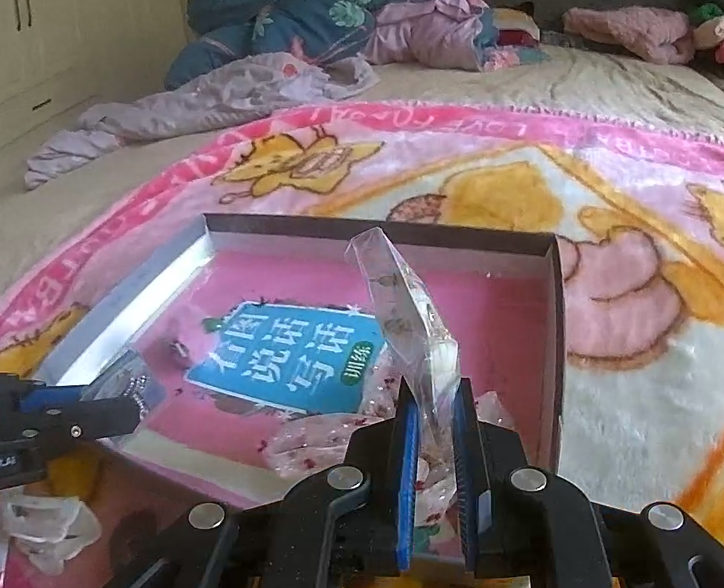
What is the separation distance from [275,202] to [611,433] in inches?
15.25

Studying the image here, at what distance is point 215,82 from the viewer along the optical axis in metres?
0.983

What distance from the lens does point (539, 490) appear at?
0.071 m

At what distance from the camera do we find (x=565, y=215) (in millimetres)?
375

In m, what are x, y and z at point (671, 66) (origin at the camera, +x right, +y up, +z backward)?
(0.978, 0.752, -1.055)

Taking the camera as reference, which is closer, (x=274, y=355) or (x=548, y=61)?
(x=274, y=355)

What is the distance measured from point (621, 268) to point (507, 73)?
2.951 feet

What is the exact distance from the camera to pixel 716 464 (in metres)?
0.159

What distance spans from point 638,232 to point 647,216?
0.119 feet

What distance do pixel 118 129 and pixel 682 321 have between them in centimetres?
114.1

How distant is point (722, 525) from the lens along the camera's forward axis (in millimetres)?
133

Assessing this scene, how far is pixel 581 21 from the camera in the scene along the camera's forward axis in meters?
1.279

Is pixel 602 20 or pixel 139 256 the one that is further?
pixel 602 20

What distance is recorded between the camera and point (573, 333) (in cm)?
26.0

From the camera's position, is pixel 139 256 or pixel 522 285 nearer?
pixel 522 285

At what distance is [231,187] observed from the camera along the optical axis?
52.0 centimetres

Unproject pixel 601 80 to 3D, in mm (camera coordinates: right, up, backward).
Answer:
(563, 524, -879)

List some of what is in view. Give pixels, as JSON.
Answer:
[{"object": "shallow pink-bottomed box", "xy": [550, 312]}, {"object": "clear plastic jewelry packet", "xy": [408, 328]}]
